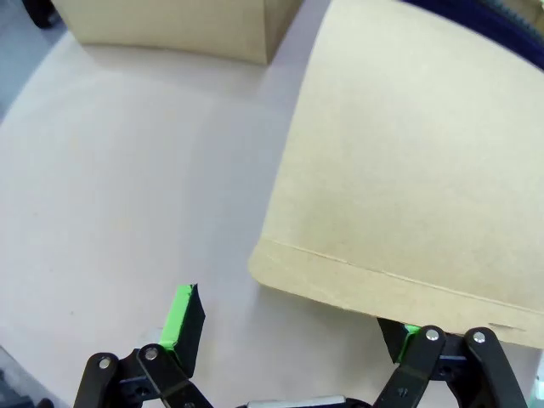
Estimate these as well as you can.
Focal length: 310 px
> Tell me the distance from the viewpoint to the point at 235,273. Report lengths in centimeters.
20.1 cm or so.
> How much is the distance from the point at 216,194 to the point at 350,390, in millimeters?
It's about 166 mm.
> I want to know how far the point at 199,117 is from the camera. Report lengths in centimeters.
Somewhere near 23.7 cm.
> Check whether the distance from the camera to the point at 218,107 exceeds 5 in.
Yes.
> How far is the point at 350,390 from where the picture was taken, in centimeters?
Its depth is about 17.7 cm.
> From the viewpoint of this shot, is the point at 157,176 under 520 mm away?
Yes.
